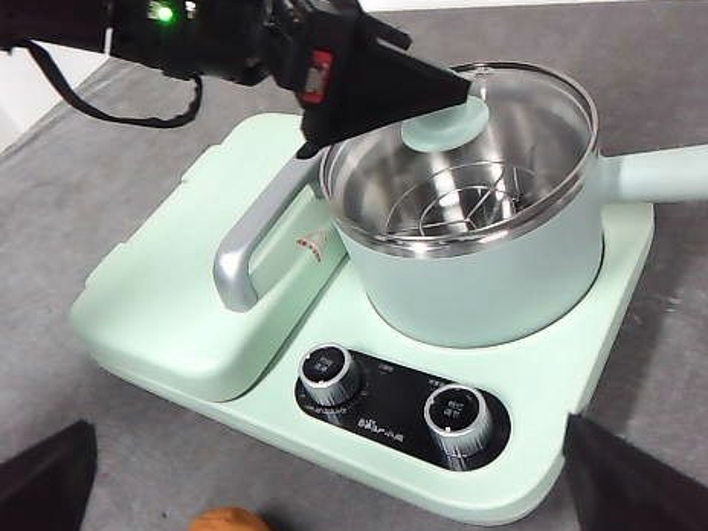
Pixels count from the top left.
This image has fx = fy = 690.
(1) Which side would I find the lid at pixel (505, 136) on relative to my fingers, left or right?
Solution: right
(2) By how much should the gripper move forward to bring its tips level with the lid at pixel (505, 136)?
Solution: 290mm
